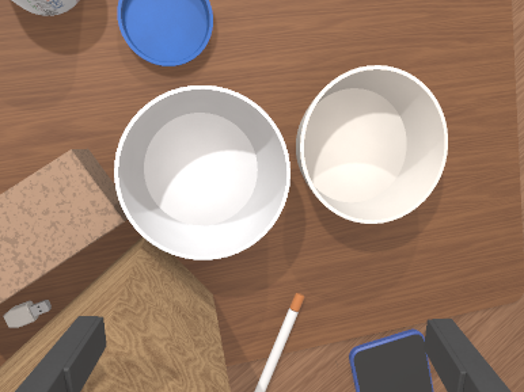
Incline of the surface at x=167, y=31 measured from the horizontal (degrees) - 0°
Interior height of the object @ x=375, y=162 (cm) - 4.4 cm
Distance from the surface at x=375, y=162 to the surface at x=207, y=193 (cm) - 14.0 cm
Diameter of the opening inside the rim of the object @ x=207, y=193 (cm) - 10.7 cm
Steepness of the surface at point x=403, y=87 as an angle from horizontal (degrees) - 81°
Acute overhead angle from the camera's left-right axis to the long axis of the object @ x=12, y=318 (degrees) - 20°
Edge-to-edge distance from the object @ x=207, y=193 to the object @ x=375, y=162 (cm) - 1.3 cm
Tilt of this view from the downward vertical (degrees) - 11°
